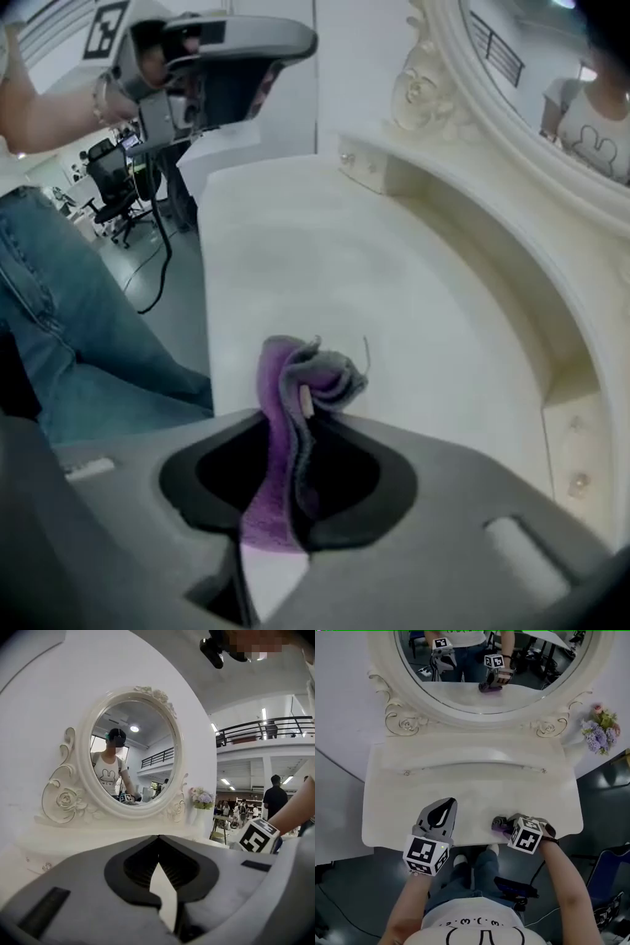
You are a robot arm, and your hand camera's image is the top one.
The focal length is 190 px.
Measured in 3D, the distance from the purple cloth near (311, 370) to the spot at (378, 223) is 24.2cm.
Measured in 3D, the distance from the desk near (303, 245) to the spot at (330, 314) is 9.9cm.
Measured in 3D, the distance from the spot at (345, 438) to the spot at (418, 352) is 11.5cm.
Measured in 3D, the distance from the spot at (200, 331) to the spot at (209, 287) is 97.3cm.
